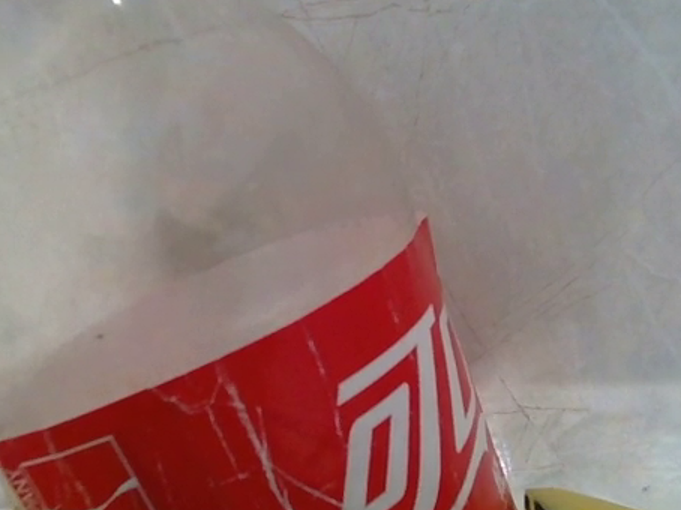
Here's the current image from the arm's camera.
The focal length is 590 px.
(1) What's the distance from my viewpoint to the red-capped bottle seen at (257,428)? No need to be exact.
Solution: 6 centimeters
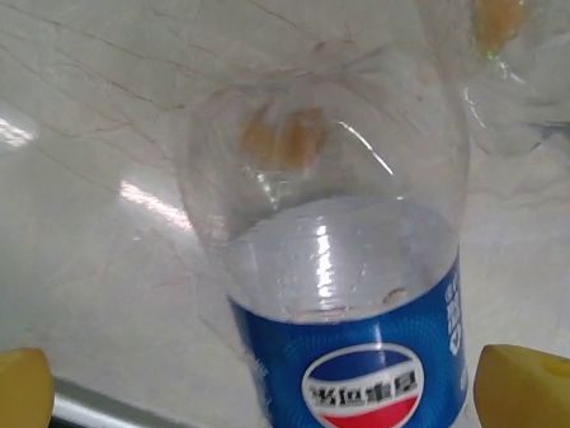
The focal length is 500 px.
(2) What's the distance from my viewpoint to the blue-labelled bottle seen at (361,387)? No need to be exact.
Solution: 11 centimeters
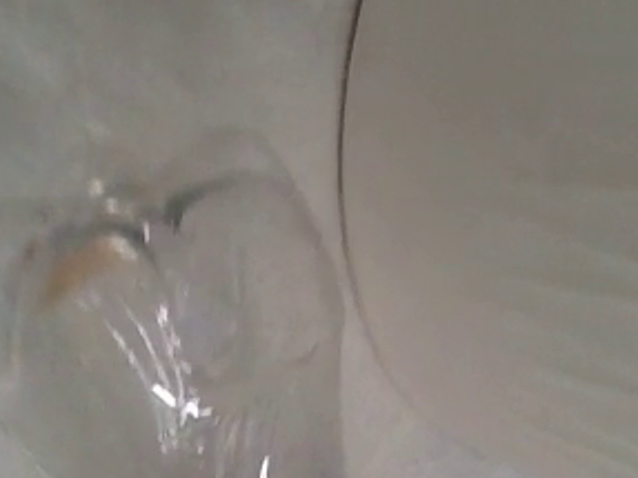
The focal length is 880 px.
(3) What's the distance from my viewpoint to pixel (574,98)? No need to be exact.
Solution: 16 centimeters
